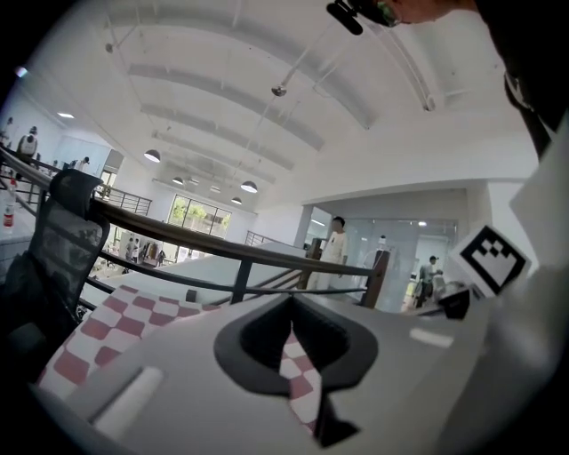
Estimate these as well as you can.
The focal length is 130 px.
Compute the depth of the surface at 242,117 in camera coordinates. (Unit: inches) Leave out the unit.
104

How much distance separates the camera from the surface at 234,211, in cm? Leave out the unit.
534

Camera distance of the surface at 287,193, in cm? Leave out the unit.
427

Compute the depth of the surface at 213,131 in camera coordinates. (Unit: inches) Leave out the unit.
119

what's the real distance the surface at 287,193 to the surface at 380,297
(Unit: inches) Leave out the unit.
160

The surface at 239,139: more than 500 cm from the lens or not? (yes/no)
no

